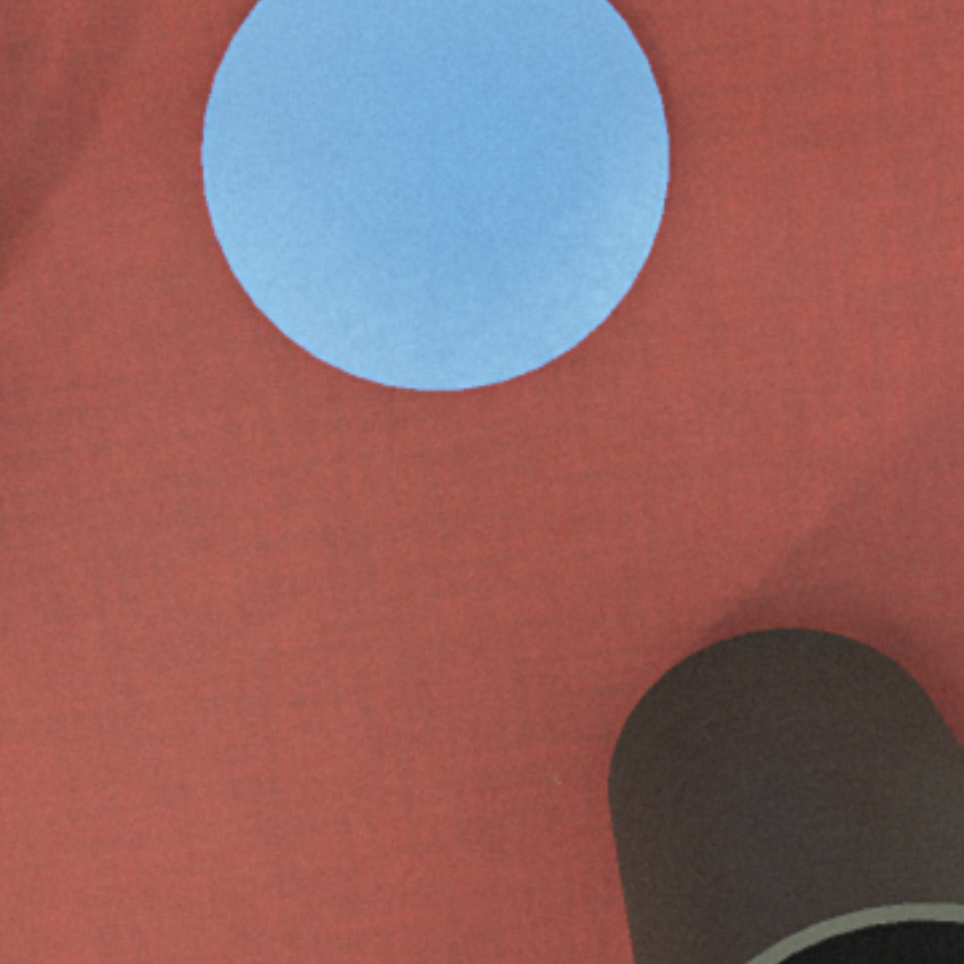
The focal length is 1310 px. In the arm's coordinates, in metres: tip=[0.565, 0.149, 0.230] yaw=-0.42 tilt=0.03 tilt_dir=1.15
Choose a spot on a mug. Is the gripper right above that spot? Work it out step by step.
Mug: pixel (823, 826)
Where the gripper would land: (480, 317)
Offset right in the image ≈ 0.057 m
Offset up in the image ≈ -0.073 m
Image right, in the arm's axes = (cos(yaw), sin(yaw)) = (cos(-0.42), sin(-0.42)) = (0.913, -0.408)
Image up, in the arm's axes = (-sin(yaw), cos(yaw)) = (0.408, 0.913)
Move = offset right × image right + offset up × image up = 0.057 × (0.913, -0.408) + (-0.073) × (0.408, 0.913) = (0.022, -0.090) m
Goal = tip + move = (0.565, 0.149) + (0.022, -0.090) = (0.587, 0.059) m
Length of the move = √(0.022² + (-0.090)²) = 0.093 m
Lined up (within 0.02 m)? 0.093 ≥ 0.02, so no
